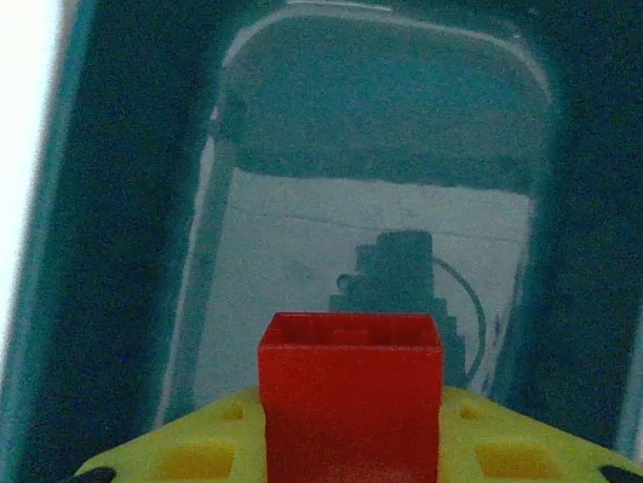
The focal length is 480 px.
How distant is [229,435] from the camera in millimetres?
73

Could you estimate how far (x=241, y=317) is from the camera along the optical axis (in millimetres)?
189

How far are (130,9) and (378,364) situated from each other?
13.3 cm

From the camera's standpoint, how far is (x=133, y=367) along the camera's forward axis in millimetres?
183

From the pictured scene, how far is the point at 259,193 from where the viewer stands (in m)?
0.188

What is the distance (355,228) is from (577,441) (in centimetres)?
12.4

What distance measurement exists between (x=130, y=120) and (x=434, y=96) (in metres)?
0.109

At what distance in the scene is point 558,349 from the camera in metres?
0.145

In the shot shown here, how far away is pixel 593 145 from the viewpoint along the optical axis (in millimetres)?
143

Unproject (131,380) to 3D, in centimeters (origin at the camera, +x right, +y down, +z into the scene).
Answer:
(-7.2, 5.3, 18.2)

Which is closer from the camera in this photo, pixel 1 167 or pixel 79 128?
pixel 79 128

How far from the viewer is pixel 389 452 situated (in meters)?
0.079

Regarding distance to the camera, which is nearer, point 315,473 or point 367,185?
point 315,473

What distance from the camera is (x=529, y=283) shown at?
170mm

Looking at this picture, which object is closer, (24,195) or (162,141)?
(162,141)

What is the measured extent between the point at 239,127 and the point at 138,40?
0.048 metres

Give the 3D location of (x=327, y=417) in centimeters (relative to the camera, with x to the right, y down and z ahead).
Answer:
(0.1, 2.9, 7.9)

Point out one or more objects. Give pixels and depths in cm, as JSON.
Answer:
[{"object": "teal tray", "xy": [127, 188], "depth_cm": 16.4}, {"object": "glossy red brick", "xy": [350, 392], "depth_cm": 7.8}]
